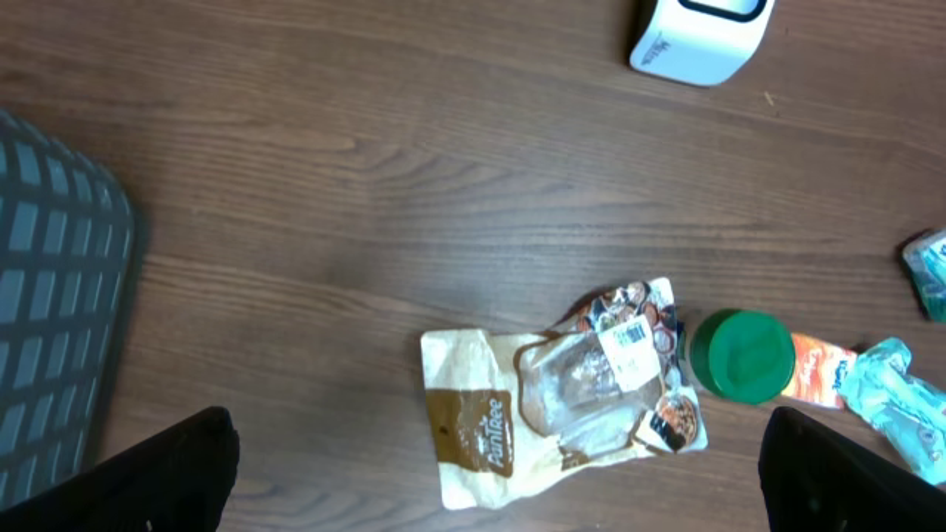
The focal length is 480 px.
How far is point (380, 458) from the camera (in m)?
0.39
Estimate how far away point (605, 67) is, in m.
0.42
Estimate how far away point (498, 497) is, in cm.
37.8
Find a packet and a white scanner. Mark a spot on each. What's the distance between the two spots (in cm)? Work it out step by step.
Packet: at (559, 401), depth ≈ 38.3 cm
White scanner: at (701, 36), depth ≈ 37.2 cm
Gap in the image plane ≈ 30.8 cm
Depth gap = 38.3 - 37.2 = 1.1 cm
Total distance = √(gap in the image plane² + depth gap²) = √(30.8² + 1.1²) = 30.8 cm
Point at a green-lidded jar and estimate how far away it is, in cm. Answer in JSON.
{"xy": [741, 348], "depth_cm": 33.4}
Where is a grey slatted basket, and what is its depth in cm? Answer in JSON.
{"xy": [70, 220], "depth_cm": 27.2}
